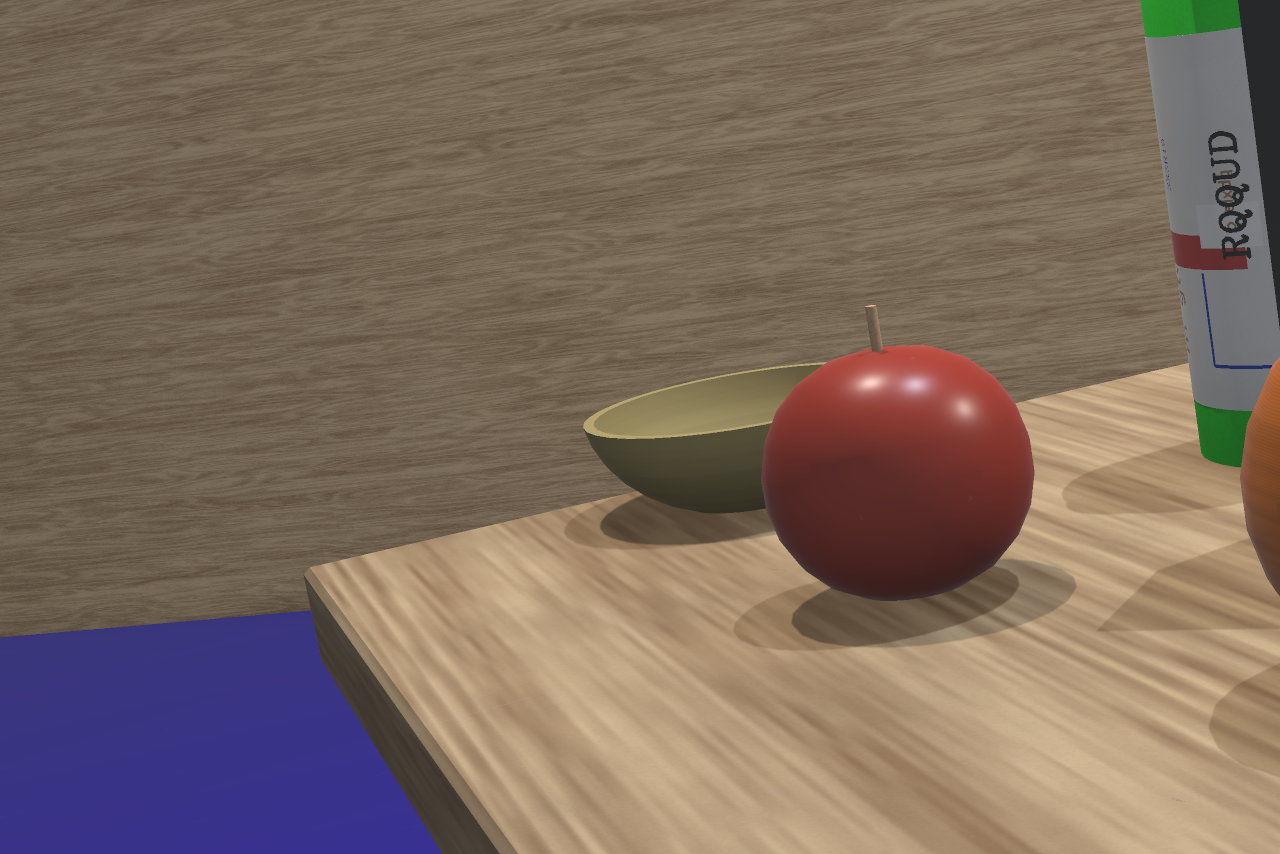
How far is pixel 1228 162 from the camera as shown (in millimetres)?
567

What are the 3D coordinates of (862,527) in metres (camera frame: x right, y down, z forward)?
(0.048, 0.022, 0.496)

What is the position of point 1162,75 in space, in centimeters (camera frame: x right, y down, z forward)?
(13.1, -8.8, 57.9)

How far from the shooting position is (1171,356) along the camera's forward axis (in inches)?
146.52

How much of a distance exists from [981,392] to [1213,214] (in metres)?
0.108

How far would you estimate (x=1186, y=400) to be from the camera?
2.225 ft

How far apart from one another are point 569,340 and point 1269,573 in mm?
3655

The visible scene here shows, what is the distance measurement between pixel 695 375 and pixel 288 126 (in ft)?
2.823

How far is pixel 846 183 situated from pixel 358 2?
92.0 cm

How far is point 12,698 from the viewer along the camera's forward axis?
407.8cm

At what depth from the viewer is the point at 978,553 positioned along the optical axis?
1.649 ft

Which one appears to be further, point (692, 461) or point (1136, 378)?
point (1136, 378)

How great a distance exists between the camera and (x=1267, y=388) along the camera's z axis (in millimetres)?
402

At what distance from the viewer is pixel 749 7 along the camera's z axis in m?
3.810

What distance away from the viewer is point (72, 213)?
4.303 metres

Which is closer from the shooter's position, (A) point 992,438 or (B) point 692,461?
(A) point 992,438

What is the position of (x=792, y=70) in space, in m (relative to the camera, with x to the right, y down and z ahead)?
(0.251, -0.588, 3.811)

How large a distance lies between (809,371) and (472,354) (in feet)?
11.303

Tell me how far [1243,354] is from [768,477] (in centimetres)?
14.1

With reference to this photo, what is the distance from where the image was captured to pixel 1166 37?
573 mm

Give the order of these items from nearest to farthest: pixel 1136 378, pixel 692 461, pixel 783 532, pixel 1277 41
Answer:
1. pixel 1277 41
2. pixel 783 532
3. pixel 692 461
4. pixel 1136 378

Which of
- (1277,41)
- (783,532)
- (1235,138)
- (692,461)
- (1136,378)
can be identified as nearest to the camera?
(1277,41)
